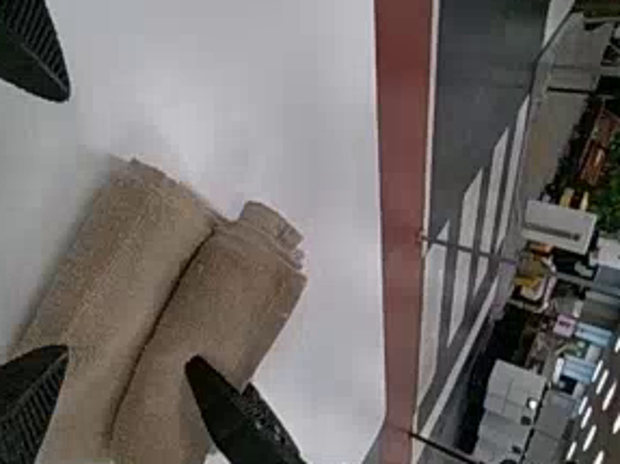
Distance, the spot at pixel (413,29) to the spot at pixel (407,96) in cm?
36 cm

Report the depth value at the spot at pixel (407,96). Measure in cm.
275 cm

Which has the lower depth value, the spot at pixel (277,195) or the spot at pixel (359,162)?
the spot at pixel (277,195)

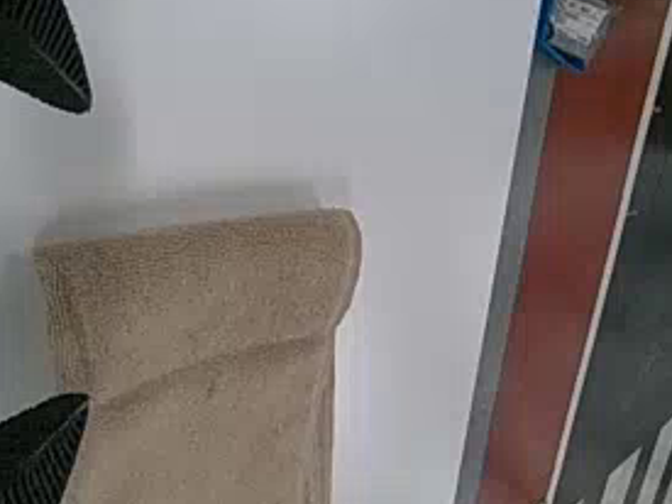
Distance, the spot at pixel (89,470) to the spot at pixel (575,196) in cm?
244 cm

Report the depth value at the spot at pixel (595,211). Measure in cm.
255 cm

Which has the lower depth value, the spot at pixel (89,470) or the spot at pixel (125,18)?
the spot at pixel (125,18)

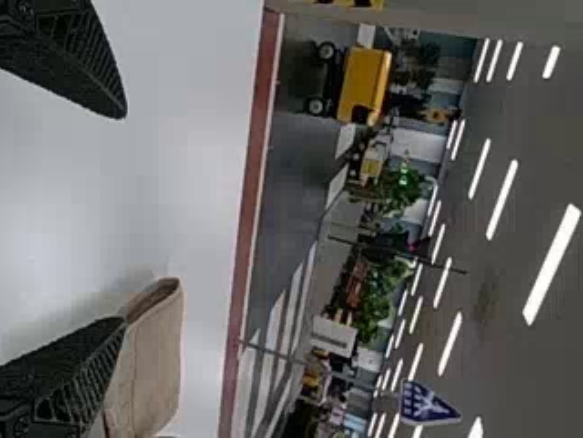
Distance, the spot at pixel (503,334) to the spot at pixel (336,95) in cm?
348 cm

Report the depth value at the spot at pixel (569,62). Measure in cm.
491 cm

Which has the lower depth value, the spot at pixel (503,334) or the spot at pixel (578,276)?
the spot at pixel (578,276)

